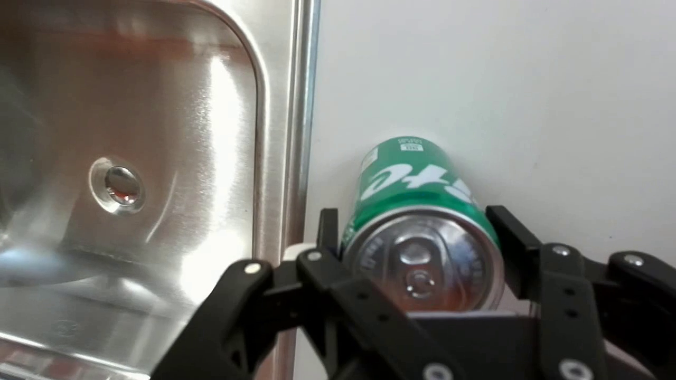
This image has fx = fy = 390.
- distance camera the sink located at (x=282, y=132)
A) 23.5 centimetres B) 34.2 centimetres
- A
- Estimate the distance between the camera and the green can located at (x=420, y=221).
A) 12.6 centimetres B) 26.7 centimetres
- A
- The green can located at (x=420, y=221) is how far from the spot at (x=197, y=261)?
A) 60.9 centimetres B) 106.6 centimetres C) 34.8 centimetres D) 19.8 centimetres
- C
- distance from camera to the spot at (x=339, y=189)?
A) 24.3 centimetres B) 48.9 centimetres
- A
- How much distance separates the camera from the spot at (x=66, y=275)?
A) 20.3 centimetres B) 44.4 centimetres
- B
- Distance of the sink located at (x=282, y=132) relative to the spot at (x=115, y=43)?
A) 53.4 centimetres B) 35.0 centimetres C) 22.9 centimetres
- C
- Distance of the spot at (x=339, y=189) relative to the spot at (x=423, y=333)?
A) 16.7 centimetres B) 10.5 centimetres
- A
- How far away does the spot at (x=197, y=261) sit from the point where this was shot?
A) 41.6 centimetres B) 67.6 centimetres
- A
